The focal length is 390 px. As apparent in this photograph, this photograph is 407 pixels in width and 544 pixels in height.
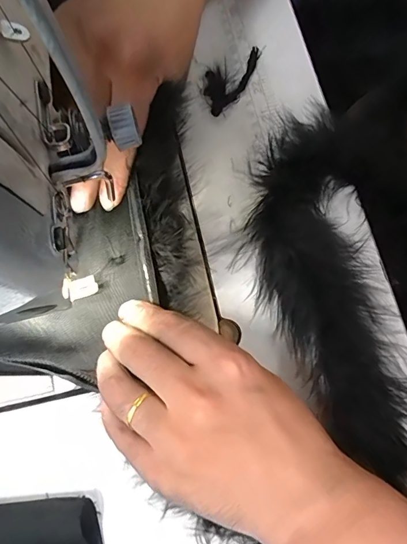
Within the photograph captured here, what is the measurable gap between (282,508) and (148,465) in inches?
2.64

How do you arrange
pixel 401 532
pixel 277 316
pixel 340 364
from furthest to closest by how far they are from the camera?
pixel 277 316 > pixel 340 364 > pixel 401 532

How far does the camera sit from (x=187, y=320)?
21.7 cm

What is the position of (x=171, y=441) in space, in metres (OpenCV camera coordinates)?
(-0.015, 0.079, 0.183)

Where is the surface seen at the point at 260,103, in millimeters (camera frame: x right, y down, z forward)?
(44, -130, 302)

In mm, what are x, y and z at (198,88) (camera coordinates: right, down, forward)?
(-4, -144, 308)

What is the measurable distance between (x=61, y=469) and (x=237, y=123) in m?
0.272

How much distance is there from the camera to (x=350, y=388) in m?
0.230

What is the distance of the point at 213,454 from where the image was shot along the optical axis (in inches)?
7.13

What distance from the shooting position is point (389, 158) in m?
0.424

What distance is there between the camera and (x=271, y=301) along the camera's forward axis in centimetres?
26.4

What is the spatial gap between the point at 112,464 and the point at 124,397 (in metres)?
0.075

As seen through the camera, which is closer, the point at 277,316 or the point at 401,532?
the point at 401,532

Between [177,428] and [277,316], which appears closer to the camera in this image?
[177,428]

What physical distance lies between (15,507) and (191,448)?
5.30 inches

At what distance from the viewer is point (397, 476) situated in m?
0.232

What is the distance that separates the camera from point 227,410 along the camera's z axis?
182mm

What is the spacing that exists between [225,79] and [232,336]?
0.643 feet

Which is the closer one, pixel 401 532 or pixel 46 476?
pixel 401 532

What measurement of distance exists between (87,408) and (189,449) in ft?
0.342

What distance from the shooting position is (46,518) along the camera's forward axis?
0.230 metres

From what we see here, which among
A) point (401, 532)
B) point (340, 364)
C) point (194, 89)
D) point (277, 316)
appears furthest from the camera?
point (194, 89)

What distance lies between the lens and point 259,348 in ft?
0.848
